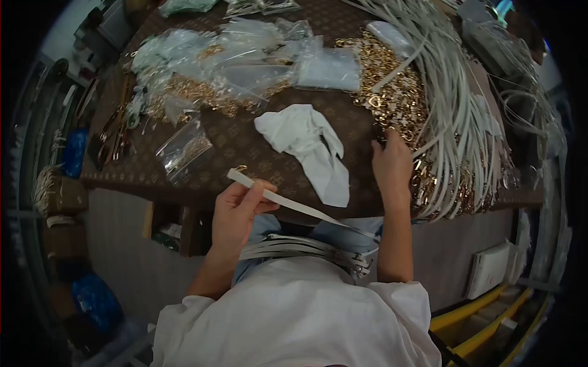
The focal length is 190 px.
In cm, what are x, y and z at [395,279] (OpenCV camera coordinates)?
(19.4, 18.1, 28.3)

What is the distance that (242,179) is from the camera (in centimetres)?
24.2

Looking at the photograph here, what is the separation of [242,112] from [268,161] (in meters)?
0.12

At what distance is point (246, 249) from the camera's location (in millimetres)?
443

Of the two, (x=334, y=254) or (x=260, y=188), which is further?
(x=334, y=254)

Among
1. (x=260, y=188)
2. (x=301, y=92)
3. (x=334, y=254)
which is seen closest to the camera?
(x=260, y=188)

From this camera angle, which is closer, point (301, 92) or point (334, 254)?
point (301, 92)

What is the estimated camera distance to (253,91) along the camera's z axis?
1.097 feet

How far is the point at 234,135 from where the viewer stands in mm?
351

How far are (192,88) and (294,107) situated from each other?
0.24m

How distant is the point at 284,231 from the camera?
60.8 centimetres

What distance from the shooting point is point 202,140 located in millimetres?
343

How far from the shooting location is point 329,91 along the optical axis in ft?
1.15

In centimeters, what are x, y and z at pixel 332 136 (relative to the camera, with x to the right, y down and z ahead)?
(7.2, -8.8, 33.3)

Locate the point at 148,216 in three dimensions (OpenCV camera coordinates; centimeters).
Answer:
(-87.5, 19.5, 87.7)

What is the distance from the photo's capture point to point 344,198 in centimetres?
32.9

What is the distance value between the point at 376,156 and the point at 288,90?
8.72 inches

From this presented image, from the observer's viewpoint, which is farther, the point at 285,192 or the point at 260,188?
the point at 285,192

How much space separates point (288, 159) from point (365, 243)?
1.205 ft

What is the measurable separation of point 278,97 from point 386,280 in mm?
426

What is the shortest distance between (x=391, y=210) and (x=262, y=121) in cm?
26.7

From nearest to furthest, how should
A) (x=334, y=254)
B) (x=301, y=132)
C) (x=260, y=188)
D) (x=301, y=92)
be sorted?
(x=260, y=188) < (x=301, y=132) < (x=301, y=92) < (x=334, y=254)

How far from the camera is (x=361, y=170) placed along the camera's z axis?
1.093 feet
